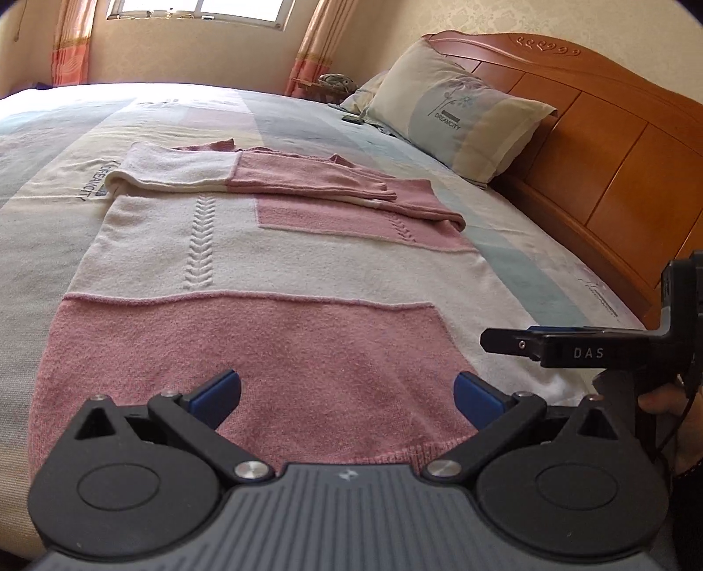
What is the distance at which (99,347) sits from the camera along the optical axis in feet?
0.503

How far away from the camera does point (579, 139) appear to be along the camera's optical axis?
69.8 centimetres

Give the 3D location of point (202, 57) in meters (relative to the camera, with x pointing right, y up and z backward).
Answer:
(-1.069, 1.751, -1.749)

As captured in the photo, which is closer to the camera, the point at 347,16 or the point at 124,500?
the point at 124,500

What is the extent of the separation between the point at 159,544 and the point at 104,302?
0.198m

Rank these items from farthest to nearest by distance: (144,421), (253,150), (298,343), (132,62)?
(132,62)
(253,150)
(298,343)
(144,421)

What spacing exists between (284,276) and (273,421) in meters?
0.126

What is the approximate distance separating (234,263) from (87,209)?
0.607 feet

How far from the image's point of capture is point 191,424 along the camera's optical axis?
3.00 inches

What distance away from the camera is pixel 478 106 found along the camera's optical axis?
0.794 metres

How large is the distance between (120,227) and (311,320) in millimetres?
195

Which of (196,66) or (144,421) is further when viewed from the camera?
(196,66)

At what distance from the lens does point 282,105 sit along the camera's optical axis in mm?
1039

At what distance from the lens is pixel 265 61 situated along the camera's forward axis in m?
1.949

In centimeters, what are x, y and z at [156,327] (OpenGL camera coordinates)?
(-12.1, -1.9, -18.2)

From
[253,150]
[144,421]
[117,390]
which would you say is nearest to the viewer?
[144,421]

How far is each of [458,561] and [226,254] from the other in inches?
10.32

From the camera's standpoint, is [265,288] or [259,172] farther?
[259,172]

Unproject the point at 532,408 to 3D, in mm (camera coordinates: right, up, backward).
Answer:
(54, -33, -82)

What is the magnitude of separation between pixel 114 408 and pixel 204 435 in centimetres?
3.3

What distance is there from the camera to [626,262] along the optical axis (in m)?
0.586

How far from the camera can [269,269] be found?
0.261 meters

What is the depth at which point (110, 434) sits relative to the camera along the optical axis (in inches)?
2.79
